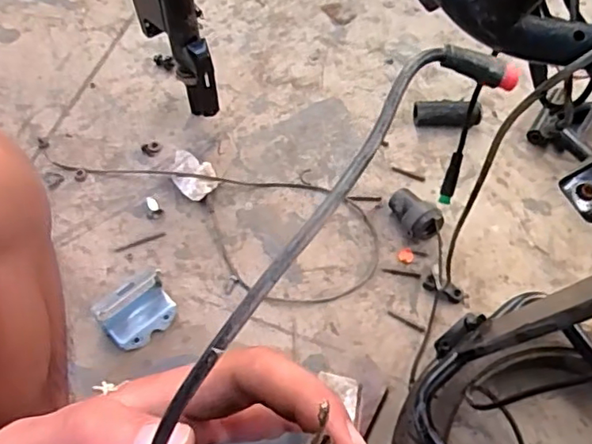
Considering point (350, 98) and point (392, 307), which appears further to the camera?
point (350, 98)

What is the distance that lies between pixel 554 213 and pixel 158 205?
54.3 centimetres

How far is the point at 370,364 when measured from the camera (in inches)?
25.54

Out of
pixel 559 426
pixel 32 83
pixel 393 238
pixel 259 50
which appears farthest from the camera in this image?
pixel 259 50

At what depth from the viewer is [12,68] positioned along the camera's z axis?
86.0cm

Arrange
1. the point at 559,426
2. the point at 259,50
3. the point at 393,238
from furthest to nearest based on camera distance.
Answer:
the point at 259,50 > the point at 393,238 > the point at 559,426

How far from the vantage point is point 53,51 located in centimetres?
86.9

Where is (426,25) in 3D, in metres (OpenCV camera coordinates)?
(0.225, -0.337, 0.981)

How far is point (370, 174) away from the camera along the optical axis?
802 mm

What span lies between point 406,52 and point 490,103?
0.547 feet

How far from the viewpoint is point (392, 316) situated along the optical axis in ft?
2.295

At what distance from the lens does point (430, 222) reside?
72.6 cm

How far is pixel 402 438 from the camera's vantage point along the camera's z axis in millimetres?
576

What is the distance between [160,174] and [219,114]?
141 millimetres

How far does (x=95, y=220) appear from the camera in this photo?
29.15 inches

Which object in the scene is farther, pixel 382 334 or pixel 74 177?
pixel 74 177

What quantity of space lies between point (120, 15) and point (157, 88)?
164 millimetres

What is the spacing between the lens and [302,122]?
2.792 ft

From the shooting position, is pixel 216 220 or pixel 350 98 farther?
pixel 350 98

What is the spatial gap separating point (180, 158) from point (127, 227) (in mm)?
120

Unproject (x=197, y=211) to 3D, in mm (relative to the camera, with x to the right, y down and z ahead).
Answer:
(-131, -14, 761)

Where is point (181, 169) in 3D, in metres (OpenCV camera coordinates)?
(-0.155, -0.072, 0.778)

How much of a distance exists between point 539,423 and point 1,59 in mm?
892
